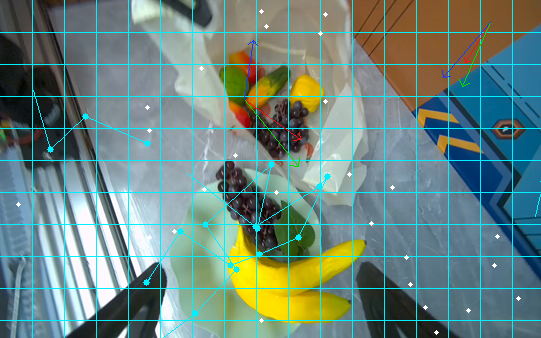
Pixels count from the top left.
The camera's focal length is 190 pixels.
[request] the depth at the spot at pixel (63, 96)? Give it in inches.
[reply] Looks like 14.4 inches.
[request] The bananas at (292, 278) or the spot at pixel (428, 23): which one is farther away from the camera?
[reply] The farther one is the spot at pixel (428, 23).
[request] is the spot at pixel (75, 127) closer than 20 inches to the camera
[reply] Yes
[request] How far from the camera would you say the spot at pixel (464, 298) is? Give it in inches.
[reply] Maybe 15.0 inches.
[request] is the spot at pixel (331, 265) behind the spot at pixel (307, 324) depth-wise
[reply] No
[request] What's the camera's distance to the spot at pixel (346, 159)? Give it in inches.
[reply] Maybe 10.2 inches.
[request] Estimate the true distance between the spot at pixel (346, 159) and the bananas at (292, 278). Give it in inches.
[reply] About 6.4 inches.
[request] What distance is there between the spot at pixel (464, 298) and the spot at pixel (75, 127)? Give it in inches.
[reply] About 32.3 inches apart.
